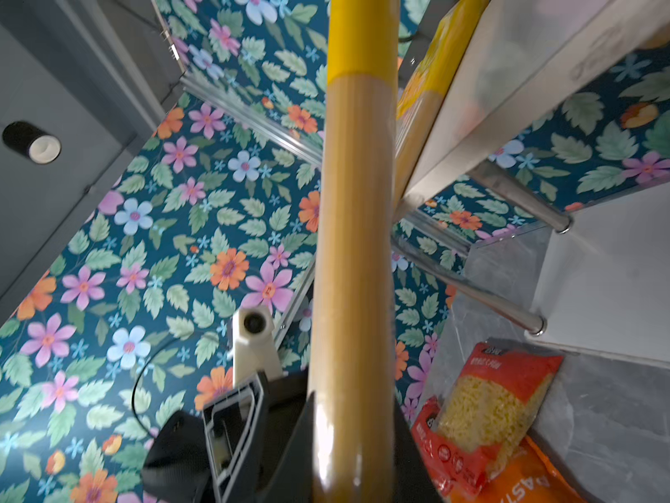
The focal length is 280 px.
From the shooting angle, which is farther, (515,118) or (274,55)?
(274,55)

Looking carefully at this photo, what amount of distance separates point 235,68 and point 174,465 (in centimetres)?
71.5

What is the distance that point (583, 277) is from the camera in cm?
35.5

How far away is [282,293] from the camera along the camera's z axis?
0.769m

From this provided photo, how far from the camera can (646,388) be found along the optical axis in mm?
297

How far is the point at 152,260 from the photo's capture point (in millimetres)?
734

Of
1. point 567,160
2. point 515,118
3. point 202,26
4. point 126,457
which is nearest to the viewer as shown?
point 515,118

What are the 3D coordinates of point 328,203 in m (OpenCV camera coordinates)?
(-0.001, -0.011, 0.070)

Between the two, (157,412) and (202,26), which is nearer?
(202,26)

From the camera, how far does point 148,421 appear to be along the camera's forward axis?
67.5cm

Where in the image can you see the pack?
(353, 261)

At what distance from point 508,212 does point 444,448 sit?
0.485m

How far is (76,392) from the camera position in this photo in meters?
0.664

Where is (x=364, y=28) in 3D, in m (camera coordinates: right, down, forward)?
(0.008, -0.056, 0.073)

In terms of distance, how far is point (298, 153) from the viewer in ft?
2.697

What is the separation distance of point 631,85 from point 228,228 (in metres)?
0.805

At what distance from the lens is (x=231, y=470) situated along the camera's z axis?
0.070 meters

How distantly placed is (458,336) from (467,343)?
1.76 inches
